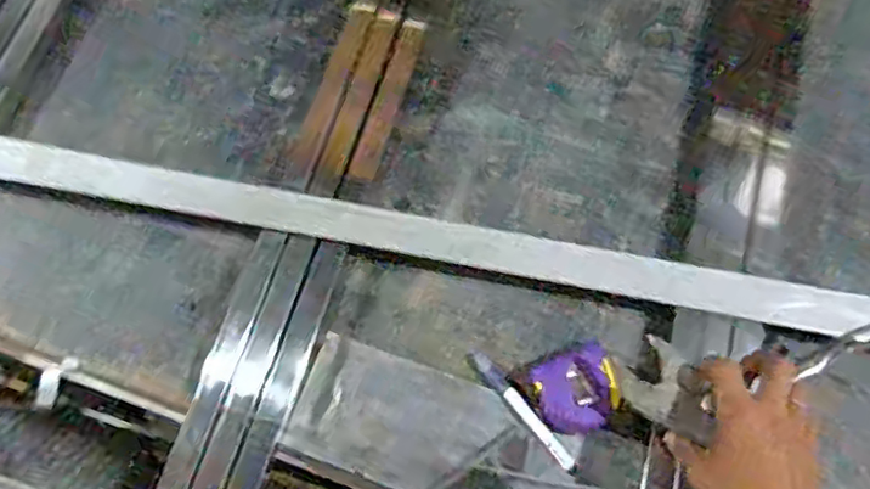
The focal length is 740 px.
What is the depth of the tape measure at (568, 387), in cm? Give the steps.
Opposite edges: (558, 350), (588, 432)
Actual span across the line of sight ≈ 7.6 cm
Apparent span = √((588 - 558)² + (432 - 350)²) = 87 px
Depth = focal length · actual span / apparent span = 740 · 7.6 / 87 = 64.6 cm
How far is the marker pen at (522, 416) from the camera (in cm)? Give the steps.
Opposite edges: (471, 352), (575, 467)
Actual span across the line of sight ≈ 13.8 cm
Apparent span = √((575 - 471)² + (467 - 352)²) = 155 px
Depth = focal length · actual span / apparent span = 740 · 13.8 / 155 = 65.9 cm
